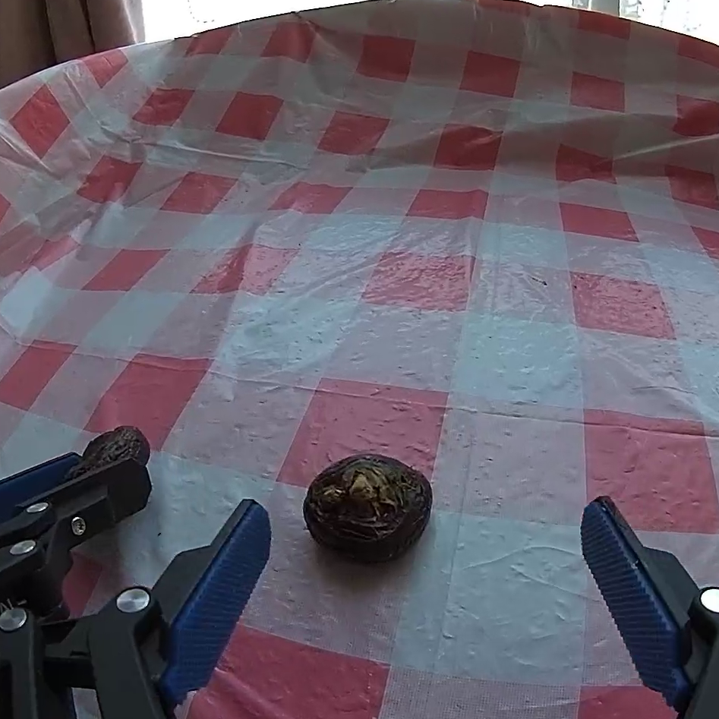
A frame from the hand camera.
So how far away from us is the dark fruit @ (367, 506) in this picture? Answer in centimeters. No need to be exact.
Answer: That's 14cm.
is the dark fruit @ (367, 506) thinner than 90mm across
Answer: Yep
